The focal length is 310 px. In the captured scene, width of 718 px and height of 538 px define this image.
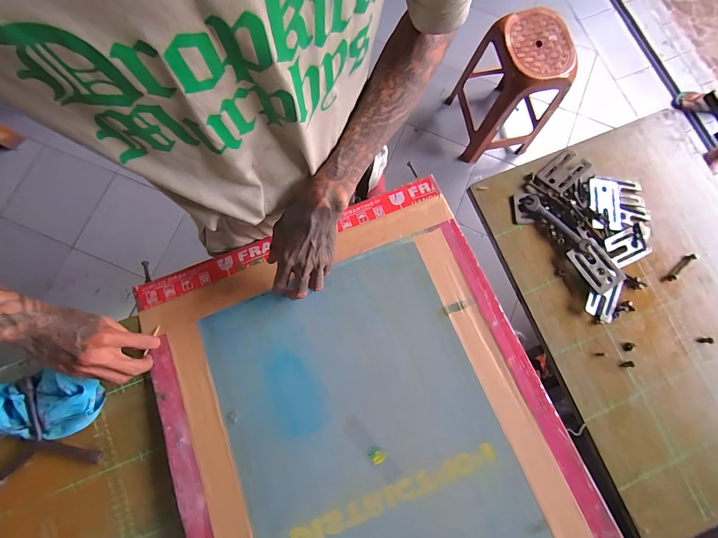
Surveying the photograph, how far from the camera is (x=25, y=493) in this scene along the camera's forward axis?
1.413 ft

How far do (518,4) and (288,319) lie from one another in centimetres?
207.7

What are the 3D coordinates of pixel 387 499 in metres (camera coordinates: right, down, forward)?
(0.037, 0.301, 0.401)

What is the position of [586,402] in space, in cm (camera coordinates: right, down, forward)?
(33.0, 19.4, 44.5)

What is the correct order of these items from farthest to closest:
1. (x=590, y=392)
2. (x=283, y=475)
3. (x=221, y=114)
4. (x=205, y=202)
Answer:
(x=590, y=392), (x=283, y=475), (x=205, y=202), (x=221, y=114)

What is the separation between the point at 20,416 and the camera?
432 mm

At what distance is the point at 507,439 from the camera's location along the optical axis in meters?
0.419

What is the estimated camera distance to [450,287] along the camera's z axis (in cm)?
47.8

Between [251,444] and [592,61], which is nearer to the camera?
[251,444]

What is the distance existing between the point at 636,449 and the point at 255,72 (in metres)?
0.643

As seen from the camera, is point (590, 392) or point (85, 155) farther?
point (85, 155)

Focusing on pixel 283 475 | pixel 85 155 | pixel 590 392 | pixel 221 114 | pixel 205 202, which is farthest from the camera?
pixel 85 155

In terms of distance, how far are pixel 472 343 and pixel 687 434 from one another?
0.327 meters

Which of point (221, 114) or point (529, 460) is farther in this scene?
point (529, 460)

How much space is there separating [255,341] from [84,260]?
134.3 centimetres

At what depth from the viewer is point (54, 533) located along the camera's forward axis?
42.2 cm

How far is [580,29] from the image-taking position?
1.596 metres

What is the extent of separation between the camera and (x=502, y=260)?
499 millimetres

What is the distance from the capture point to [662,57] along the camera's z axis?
1.552 m

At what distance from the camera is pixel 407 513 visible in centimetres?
39.7

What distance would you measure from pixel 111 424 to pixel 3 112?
5.786 ft

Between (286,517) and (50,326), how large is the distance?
371mm

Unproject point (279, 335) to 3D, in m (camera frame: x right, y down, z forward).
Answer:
(-0.121, 0.101, 0.465)
